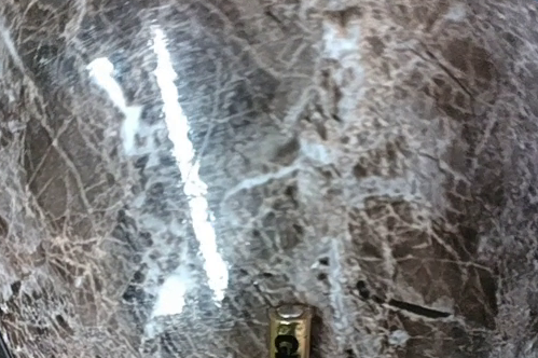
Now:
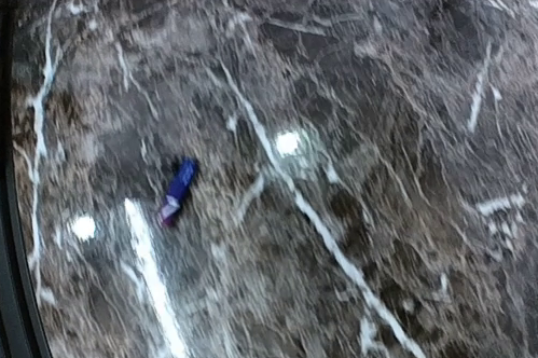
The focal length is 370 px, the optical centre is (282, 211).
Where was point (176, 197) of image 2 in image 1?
out of view
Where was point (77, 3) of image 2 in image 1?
out of view
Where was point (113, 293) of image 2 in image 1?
[72, 137]
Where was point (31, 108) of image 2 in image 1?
out of view
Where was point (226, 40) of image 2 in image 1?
out of view
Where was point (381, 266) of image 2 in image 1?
out of view
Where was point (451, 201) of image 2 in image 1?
out of view
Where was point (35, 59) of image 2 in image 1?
out of view
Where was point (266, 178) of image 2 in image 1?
out of view
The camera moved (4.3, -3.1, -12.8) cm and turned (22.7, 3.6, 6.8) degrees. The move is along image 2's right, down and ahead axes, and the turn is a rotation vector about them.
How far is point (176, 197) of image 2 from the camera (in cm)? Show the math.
Match in image 1: out of view, so can't triangulate
Estimated depth ≈ 21.5 cm
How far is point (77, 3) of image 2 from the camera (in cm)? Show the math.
Match in image 1: out of view, so can't triangulate
Estimated depth ≈ 26.4 cm
